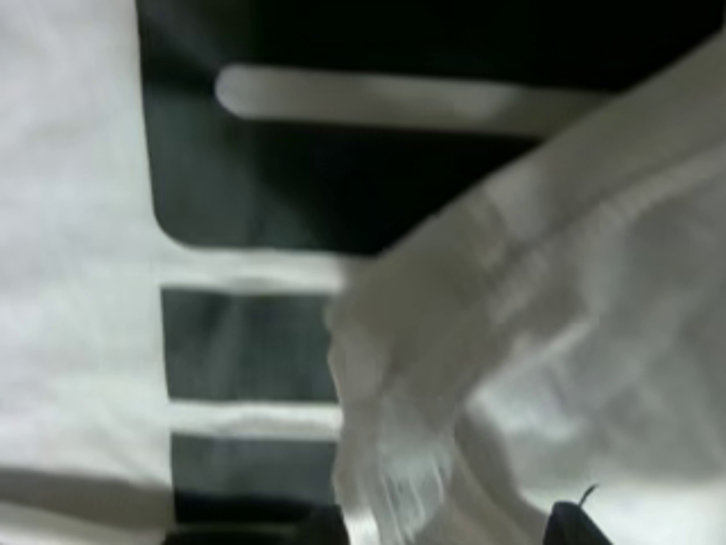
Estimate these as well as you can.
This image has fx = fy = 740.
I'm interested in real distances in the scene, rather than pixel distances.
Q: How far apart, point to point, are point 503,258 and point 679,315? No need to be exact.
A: About 28 millimetres.
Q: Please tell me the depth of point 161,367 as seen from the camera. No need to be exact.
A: About 128 millimetres.
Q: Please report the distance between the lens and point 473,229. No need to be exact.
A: About 111 millimetres.
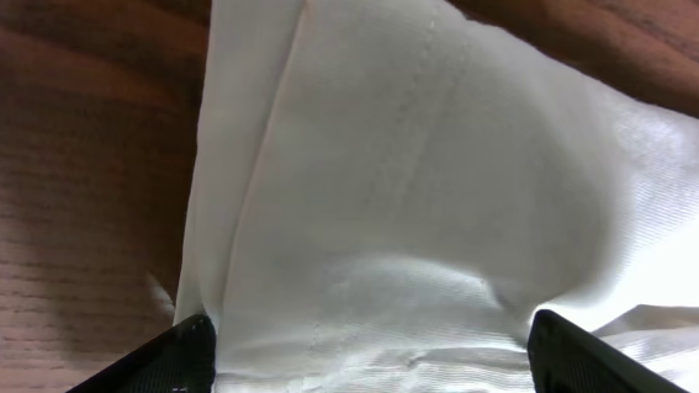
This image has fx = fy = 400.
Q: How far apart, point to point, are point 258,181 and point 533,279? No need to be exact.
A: About 75 millimetres.
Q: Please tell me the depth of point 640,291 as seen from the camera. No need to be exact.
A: About 113 millimetres.
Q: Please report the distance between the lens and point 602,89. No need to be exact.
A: About 92 millimetres.
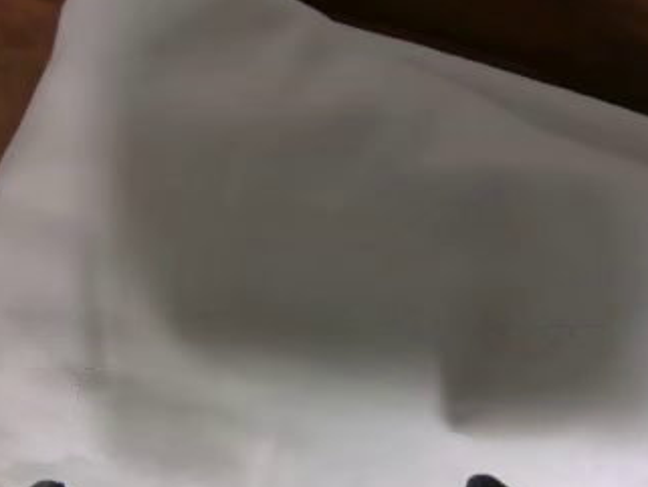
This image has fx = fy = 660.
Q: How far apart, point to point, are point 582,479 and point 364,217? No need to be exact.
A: About 75 millimetres.
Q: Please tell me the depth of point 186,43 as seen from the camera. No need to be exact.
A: About 133 millimetres.
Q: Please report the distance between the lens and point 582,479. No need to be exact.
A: About 147 millimetres.
